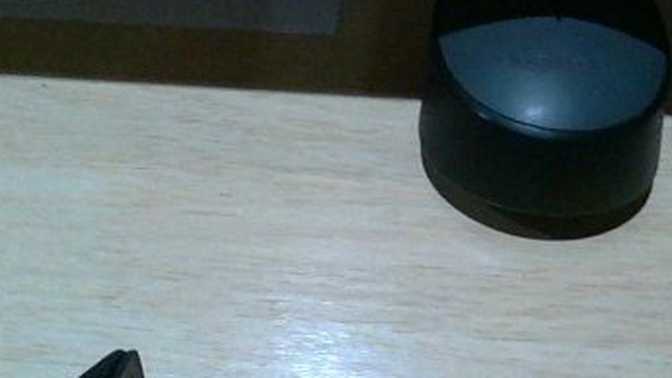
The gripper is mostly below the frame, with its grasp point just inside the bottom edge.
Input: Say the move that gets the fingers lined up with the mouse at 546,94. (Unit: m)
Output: right: 0.030 m, then up: 0.003 m
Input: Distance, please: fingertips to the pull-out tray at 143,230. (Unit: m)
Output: 0.109 m
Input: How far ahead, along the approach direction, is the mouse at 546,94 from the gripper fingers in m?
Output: 0.087 m
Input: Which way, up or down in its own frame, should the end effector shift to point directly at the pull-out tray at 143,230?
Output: down
